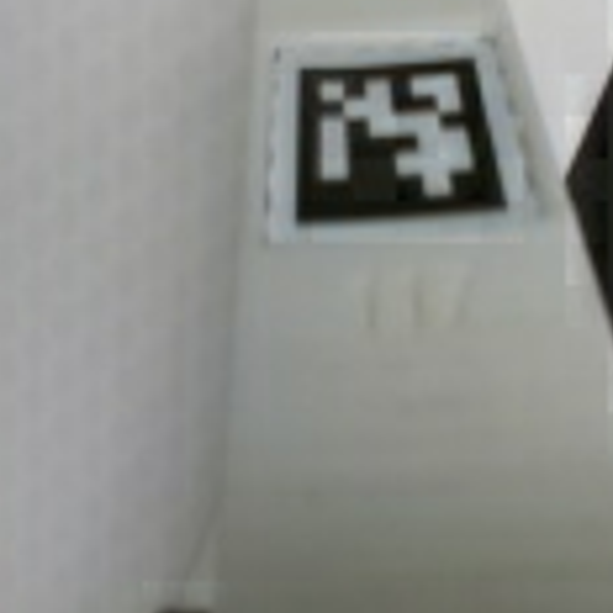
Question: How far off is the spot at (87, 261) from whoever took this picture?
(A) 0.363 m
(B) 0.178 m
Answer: B

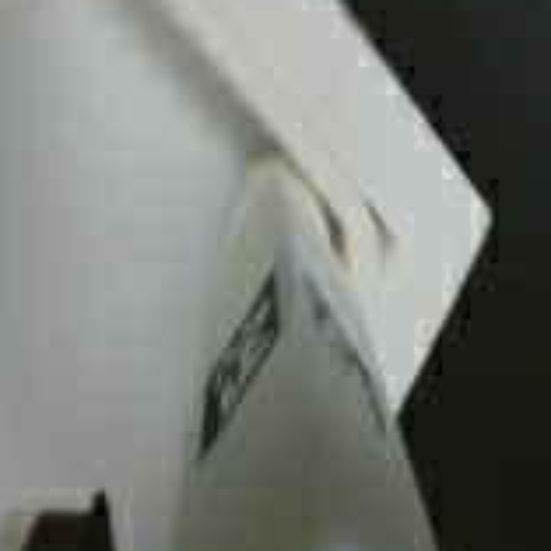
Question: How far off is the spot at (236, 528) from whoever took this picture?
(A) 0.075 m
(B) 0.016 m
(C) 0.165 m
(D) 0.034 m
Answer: A

